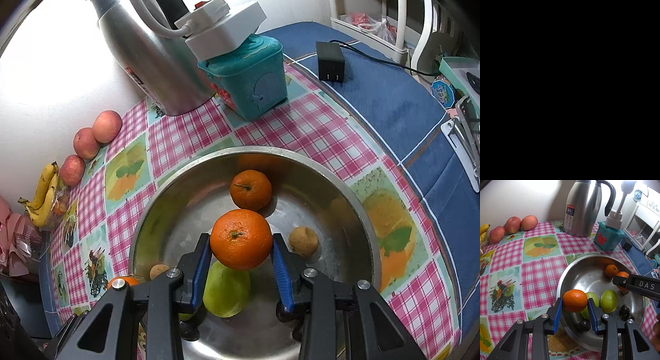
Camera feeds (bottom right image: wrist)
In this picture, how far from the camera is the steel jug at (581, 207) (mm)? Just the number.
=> 221
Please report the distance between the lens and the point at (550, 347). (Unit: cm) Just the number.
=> 11.2
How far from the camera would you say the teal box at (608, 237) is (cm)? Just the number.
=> 24.0
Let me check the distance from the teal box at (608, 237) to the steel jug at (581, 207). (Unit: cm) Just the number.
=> 13.5
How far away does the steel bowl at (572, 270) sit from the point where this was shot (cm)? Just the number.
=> 18.8
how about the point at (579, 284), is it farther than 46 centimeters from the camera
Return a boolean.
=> False
